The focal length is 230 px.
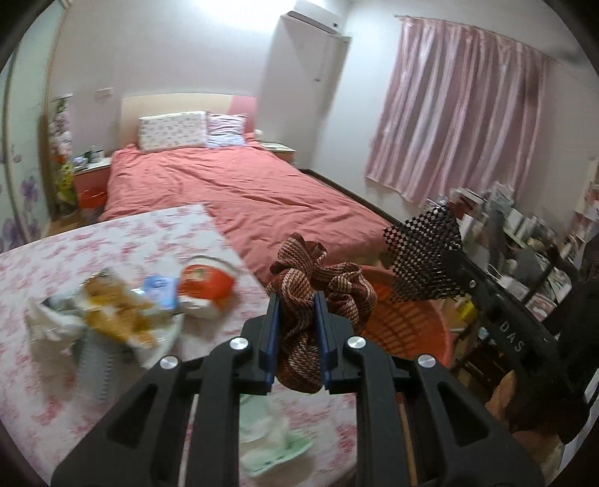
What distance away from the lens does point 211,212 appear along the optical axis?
97.6 cm

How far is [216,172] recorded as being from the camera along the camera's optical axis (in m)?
1.454

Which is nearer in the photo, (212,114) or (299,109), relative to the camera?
(212,114)

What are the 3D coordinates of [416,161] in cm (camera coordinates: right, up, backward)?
(120.7, 85.6, -203.7)

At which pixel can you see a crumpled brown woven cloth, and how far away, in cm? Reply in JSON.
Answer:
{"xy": [318, 277], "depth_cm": 13.2}

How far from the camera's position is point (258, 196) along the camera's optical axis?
4.045 ft

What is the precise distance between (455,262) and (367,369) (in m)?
0.132

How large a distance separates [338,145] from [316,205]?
6.296 ft

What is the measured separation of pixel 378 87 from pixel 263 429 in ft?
9.829

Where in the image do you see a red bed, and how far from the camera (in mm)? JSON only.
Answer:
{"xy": [243, 187], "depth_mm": 1308}

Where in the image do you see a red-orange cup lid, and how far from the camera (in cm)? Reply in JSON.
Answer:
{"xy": [206, 281], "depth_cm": 27.7}

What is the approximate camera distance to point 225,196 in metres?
1.154

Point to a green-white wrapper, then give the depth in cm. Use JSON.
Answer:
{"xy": [270, 442], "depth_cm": 16.3}

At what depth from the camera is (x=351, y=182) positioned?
9.234 feet

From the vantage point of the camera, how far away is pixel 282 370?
0.329 feet

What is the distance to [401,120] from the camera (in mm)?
2029

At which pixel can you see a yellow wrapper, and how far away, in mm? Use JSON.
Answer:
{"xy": [112, 304], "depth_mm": 170}

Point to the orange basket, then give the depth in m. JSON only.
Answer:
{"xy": [404, 330], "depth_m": 0.449}

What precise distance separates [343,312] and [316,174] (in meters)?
3.269

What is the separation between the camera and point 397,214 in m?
2.423

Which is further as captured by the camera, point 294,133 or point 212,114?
point 294,133

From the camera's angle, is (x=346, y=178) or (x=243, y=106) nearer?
(x=243, y=106)

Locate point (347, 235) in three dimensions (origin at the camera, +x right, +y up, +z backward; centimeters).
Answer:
(22.4, 4.5, -105.0)
